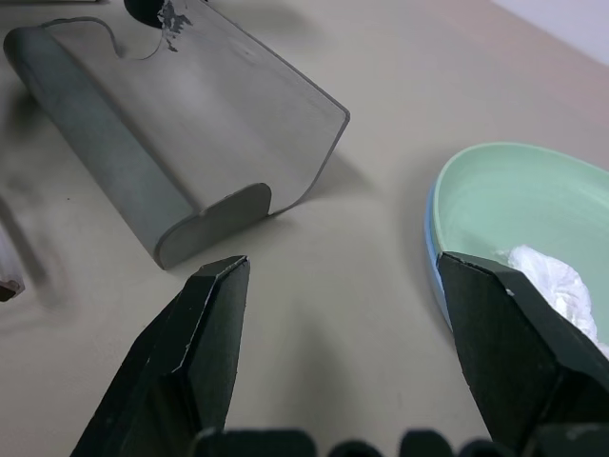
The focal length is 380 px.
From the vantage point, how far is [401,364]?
159 millimetres

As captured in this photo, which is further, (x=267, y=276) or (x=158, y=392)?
(x=267, y=276)

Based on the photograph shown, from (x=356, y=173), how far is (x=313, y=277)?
0.265 ft

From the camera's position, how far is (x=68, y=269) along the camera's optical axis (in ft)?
0.483

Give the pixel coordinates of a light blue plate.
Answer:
[433,258]

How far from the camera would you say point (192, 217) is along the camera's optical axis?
0.143 m

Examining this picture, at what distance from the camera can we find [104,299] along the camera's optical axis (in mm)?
144

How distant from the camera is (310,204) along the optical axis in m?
0.202

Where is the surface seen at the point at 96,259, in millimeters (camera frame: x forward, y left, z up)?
(154, 83, -13)

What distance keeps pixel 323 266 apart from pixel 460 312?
94 millimetres

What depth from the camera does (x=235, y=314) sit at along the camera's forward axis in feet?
0.286

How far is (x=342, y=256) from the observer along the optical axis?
0.186 metres

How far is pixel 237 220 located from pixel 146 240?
4.1cm

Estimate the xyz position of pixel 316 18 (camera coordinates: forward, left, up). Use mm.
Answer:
(335, -15, 188)

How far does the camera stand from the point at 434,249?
17.0 cm

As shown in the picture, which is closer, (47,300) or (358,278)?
(47,300)

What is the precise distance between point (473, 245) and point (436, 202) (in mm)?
42

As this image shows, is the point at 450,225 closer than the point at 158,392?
No
